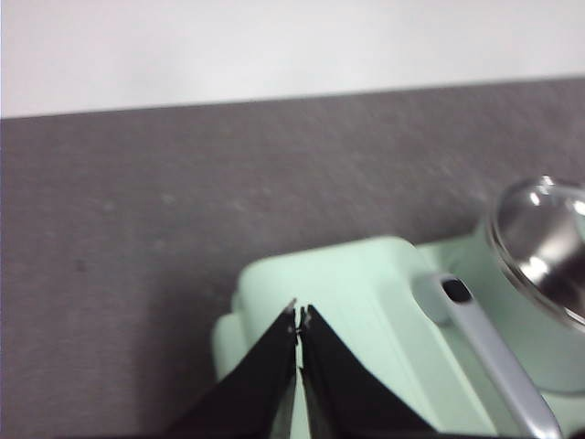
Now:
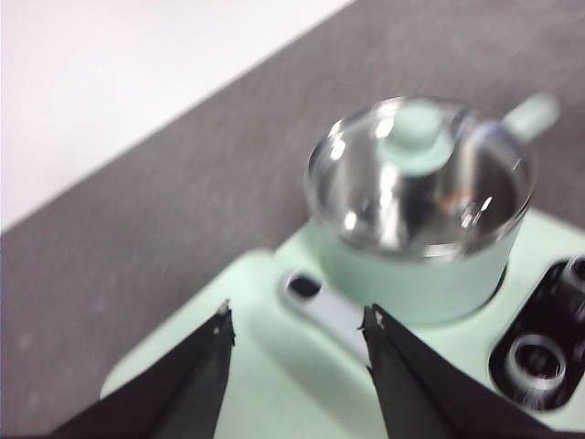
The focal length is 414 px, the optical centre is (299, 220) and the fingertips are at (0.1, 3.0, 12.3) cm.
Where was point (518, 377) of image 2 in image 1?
out of view
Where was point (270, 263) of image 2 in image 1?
[414, 254]
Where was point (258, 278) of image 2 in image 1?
[399, 260]
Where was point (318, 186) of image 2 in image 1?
[497, 217]
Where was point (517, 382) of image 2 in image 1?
out of view
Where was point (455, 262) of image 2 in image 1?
out of view
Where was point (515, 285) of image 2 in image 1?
out of view
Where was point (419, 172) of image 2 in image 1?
out of view
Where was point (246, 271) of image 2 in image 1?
[388, 249]
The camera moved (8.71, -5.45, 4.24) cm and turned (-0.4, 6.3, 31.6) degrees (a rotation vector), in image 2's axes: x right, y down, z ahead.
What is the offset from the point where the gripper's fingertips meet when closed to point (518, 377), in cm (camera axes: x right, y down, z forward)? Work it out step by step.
Same point in image 1: out of view, so can't triangulate
Depth by eye ≈ 26.9 cm
Right of the camera ≈ 14.1 cm
Down from the camera ≈ 10.1 cm
Offset = (right, down, depth) − fingertips = (14.1, 10.1, 26.9) − (0.1, 3.0, 12.3) = (14.0, 7.1, 14.6) cm
Would the fingertips close on that exact spot? no
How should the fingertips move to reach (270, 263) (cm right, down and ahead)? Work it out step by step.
Same point in image 1: (414, 254)
Lens distortion: small
With the camera's turn undone = (414, 254) rotated by (0.4, -6.3, -31.6) degrees = (368, 199)
Disparity in x = 368 − 270 = 98 px
Pixels from centre = 368 − 299 = 69 px
Depth = (focal length × move right − pixels from centre × move ahead) ÷ disparity = (414 × 8.71 − 69 × 4.24) ÷ 98 = (3605.94 − 292.56) ÷ 98 = 3313.38 ÷ 98 = 33.8 cm
Right of the camera = (x − centre x) × depth ÷ focal length = (270 − 299) × 33.8 ÷ 414 = -2.4 cm
Down from the camera = (y − centre y) × depth ÷ focal length = (263 − 220) × 33.8 ÷ 414 = 3.5 cm
Offset = (right, down, depth) − fingertips = (-2.4, 3.5, 33.8) − (0.1, 3.0, 12.3) = (-2.5, 0.5, 21.5) cm
Would the fingertips close on that exact spot? no
